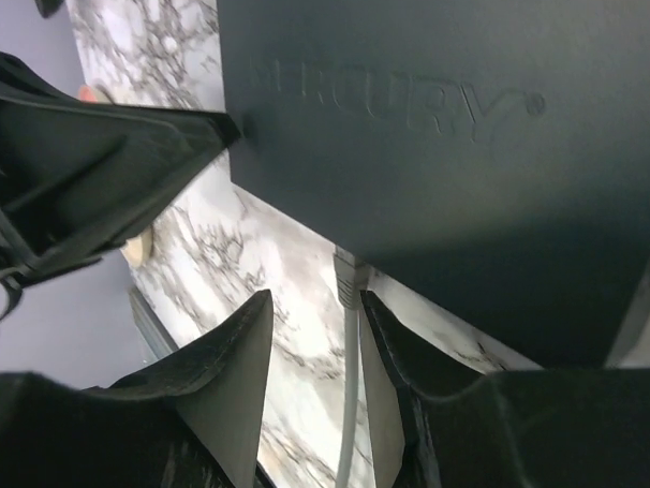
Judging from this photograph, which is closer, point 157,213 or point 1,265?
point 1,265

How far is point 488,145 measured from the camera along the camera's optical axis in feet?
0.284

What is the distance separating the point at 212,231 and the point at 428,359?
243mm

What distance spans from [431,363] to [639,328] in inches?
1.92

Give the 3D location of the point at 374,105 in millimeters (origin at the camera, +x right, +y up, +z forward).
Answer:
(13, 36, 109)

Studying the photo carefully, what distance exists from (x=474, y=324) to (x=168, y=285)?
1.347ft

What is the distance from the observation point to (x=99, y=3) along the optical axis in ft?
1.224

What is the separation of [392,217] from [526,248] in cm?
3.8

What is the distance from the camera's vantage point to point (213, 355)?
89 millimetres

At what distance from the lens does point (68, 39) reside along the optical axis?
1.667 ft

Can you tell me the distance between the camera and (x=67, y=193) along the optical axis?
0.161 m

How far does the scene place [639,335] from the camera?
3.73 inches

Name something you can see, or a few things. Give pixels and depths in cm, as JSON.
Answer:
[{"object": "grey plug", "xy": [346, 272], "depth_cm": 15.6}, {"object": "black switch", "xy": [448, 124], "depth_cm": 9.3}]

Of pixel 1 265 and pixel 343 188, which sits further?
pixel 1 265

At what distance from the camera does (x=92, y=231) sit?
0.157 m

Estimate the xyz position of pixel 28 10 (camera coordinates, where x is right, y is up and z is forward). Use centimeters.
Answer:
(-33.8, 26.6, 48.0)

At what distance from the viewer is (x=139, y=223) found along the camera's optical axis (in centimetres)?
18.6

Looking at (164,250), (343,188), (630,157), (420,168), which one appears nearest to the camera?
(630,157)
